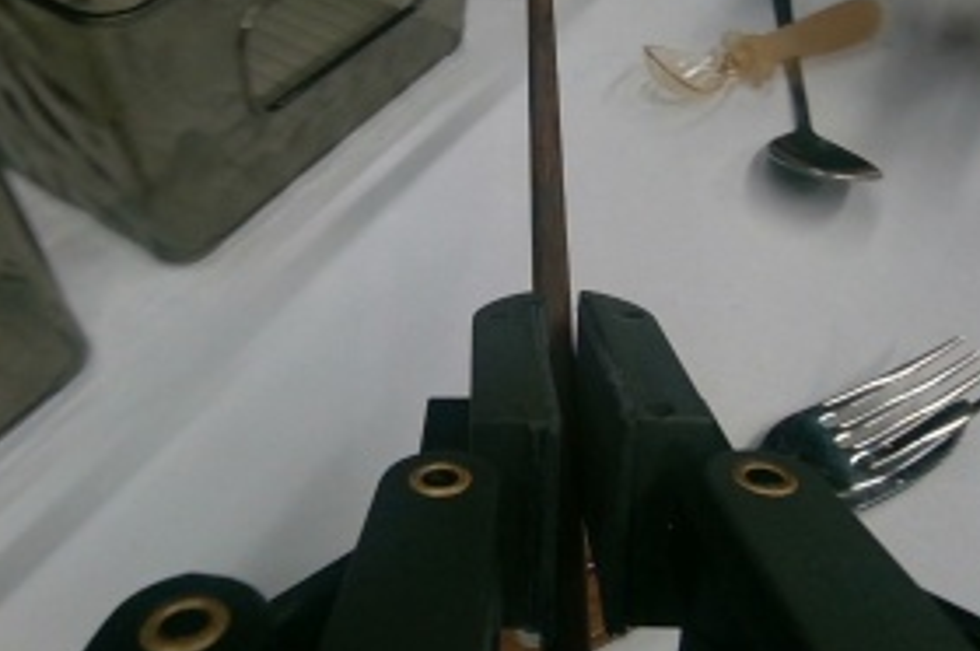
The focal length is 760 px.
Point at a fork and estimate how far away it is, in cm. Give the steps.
Pixel: (876, 439)
Edges: (870, 383), (917, 477)
Size in pixels = sqrt((917 - 870)^2 + (477 - 383)^2) = 105 px
Physical size ≈ 2.7 cm
Depth = focal length * physical size / size in pixels = 760 * 2.7 / 105 = 19.5 cm
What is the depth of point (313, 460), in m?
0.181
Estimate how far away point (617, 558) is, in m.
0.078
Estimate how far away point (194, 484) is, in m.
0.174
